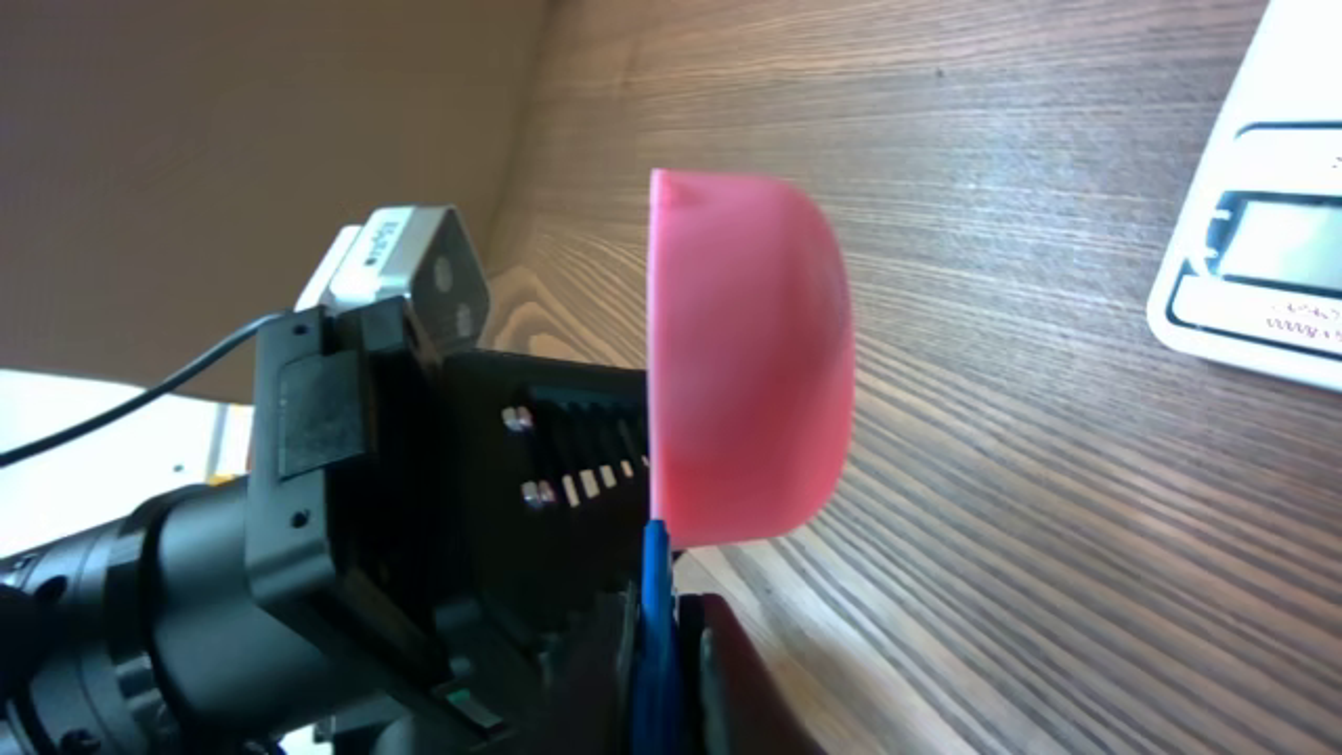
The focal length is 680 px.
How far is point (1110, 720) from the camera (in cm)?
20.5
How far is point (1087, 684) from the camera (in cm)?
21.2
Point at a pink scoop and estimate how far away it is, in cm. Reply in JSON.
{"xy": [747, 282], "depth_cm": 11.2}
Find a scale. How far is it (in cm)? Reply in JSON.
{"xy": [1246, 294], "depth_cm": 17.8}
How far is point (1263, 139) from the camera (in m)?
0.18
